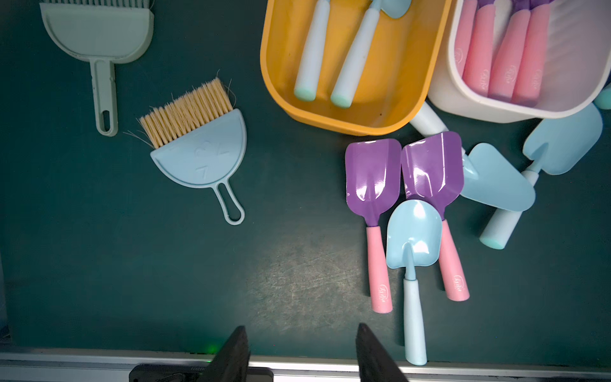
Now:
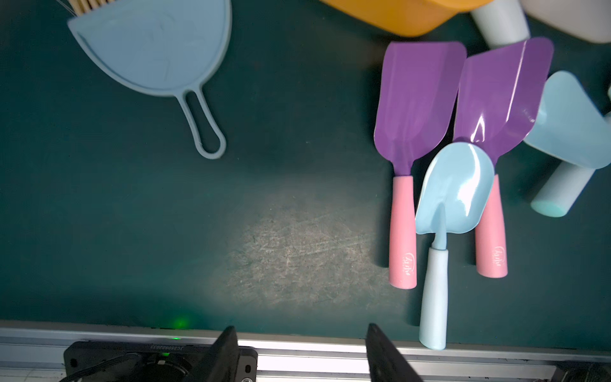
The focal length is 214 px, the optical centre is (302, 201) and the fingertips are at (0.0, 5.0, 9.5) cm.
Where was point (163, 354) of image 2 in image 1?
[200, 374]
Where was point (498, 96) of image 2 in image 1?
[434, 167]
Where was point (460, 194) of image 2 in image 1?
[418, 236]
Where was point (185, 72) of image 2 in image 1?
[218, 172]
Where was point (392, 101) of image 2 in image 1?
[356, 177]
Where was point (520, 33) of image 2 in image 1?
[439, 128]
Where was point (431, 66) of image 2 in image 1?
[379, 154]
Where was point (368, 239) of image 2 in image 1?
[353, 274]
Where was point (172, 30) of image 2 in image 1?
[210, 149]
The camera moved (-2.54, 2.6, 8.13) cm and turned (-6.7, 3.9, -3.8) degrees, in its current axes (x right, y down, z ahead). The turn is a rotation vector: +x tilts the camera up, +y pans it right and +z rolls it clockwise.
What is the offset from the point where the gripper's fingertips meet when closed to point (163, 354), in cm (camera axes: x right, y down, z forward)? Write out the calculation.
Same point in image 1: (200, 374)
Lens distortion: small, but non-square pixels can throw off triangulation
Depth by eye ≈ 23.3 cm
Right of the camera ≈ -15.3 cm
Down from the camera ≈ 15.6 cm
Offset = (right, down, depth) - fingertips = (-15.3, 15.6, 23.3) - (0.0, 5.0, 9.5) = (-15.3, 10.6, 13.8) cm
Between the fingers? no
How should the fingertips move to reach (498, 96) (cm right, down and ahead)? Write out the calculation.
Same point in image 1: (434, 167)
Lens distortion: small
With the camera's turn undone = (434, 167) rotated by (6.7, -3.9, 3.8) degrees = (420, 151)
Parallax in x = 420 - 498 = -78 px
Pixels from centre = 420 - 302 = 118 px
Depth = (focal length * move right - pixels from centre * move ahead) / parallax = (214 * (-2.54) - 118 * 8.13) / (-78) = (-543.56 - 959.34) / (-78) = -1502.9 / (-78) = 19.3 cm
Right of the camera ≈ 17.8 cm
Down from the camera ≈ -8.8 cm
Offset = (right, down, depth) - fingertips = (17.8, -8.8, 19.3) - (0.0, 5.0, 9.5) = (17.8, -13.8, 9.8) cm
Between the fingers? no
